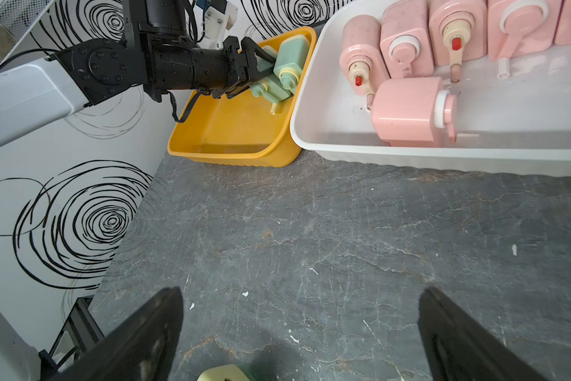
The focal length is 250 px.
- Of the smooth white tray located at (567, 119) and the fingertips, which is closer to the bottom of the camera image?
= the fingertips
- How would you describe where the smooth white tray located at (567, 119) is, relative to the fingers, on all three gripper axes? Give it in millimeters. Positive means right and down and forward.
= +255, -15, +165
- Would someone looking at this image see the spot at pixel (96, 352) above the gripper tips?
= no
